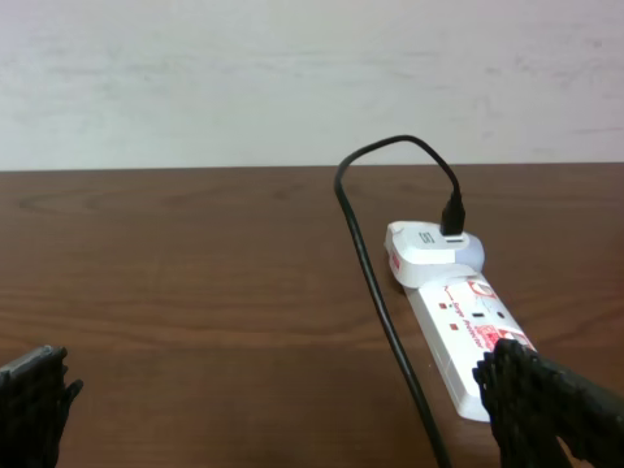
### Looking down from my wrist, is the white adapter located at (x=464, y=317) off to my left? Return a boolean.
false

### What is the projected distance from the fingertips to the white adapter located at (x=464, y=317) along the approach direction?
181 millimetres

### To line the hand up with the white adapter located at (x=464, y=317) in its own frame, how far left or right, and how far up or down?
right 144 millimetres; down 112 millimetres

